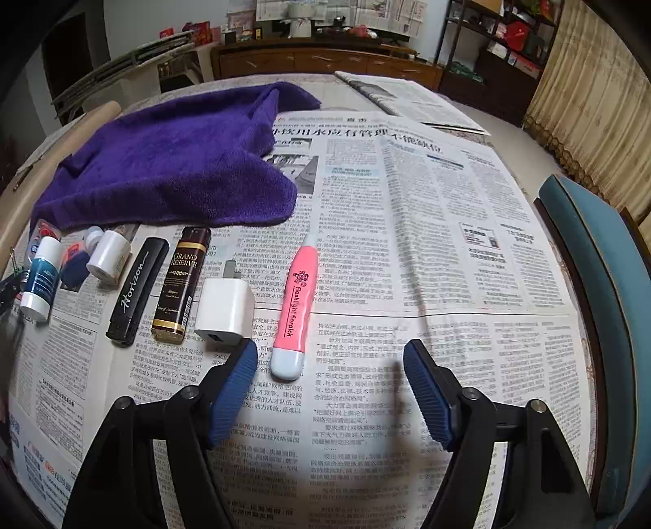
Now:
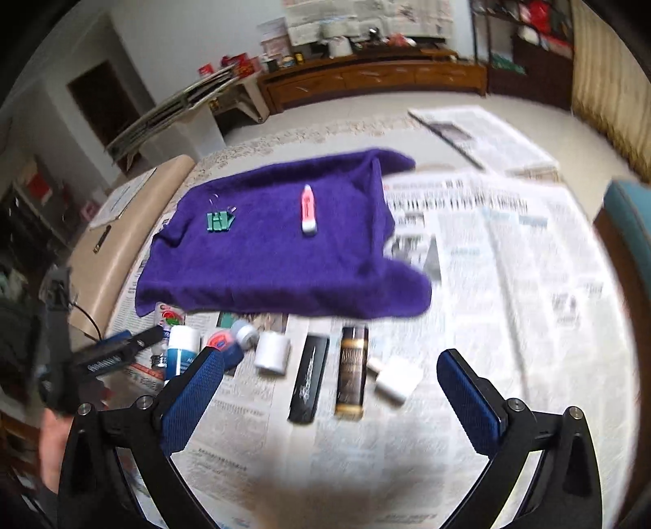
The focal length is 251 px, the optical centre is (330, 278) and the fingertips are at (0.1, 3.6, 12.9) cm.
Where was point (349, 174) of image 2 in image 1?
[247, 107]
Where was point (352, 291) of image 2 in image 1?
[195, 182]
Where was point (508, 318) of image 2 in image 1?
[399, 236]
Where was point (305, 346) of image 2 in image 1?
[140, 251]
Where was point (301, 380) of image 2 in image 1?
[125, 288]
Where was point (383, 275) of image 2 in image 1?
[233, 166]
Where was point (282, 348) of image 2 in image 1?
[116, 250]
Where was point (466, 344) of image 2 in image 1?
[334, 259]
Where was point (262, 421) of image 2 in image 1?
[89, 342]
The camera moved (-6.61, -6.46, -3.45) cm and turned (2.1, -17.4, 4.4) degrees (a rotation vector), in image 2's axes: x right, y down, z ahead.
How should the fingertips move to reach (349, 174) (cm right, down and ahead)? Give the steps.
Match in image 1: (247, 107)
Lens distortion: too large to triangulate
Depth: about 32.2 cm
Right of the camera: about 2.6 cm
Down from the camera: about -14.1 cm
Offset = (right, down, depth) - fingertips = (2.6, -14.1, 32.2) - (0.1, 3.6, 12.9) = (2.5, -17.7, 19.3) cm
Is that point where the fingertips would close? no
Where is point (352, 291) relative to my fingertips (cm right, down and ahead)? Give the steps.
Match in image 1: (195, 182)
Lens distortion: too large to triangulate
Depth: about 20.2 cm
Right of the camera = (x - centre x) * depth / focal length = (352 - 330) * 20.2 / 251 = 1.8 cm
Down from the camera = (y - centre y) * depth / focal length = (291 - 278) * 20.2 / 251 = 1.0 cm
Offset = (right, down, depth) - fingertips = (1.8, 1.0, 20.2) - (0.1, 3.6, 12.9) = (1.7, -2.6, 7.3) cm
Is that point where the fingertips would close? no
